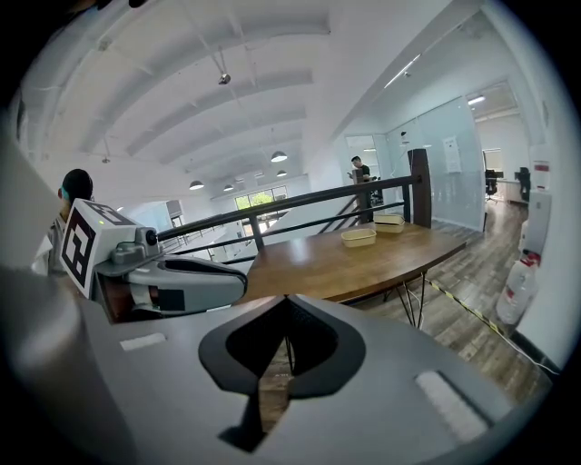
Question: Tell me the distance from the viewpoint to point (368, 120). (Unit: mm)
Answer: 2649

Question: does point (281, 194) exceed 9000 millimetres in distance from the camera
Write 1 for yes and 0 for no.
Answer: 0

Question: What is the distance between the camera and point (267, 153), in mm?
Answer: 5526

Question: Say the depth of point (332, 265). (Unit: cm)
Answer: 52.0

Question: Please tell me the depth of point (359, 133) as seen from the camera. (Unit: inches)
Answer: 114.7

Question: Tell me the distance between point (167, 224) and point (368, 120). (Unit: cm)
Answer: 873.6

